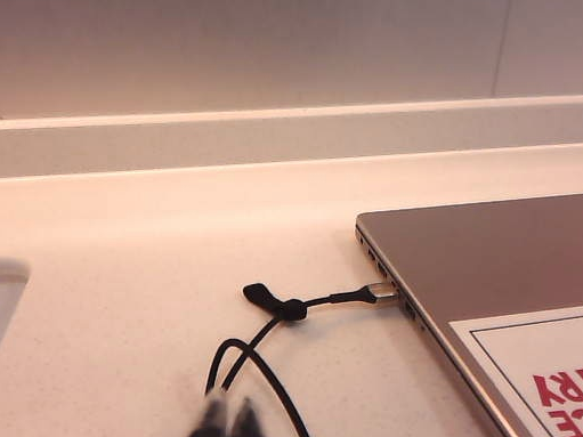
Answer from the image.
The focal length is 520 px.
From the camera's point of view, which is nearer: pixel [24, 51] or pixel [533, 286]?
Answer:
Pixel [533, 286], it seems.
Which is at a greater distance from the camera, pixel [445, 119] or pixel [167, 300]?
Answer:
That would be pixel [445, 119].
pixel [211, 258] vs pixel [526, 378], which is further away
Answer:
I'd go with pixel [211, 258].
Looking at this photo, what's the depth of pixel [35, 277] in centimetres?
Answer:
Roughly 33.8 cm from the viewpoint.
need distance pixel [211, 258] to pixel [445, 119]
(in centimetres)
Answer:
About 31.4 cm.
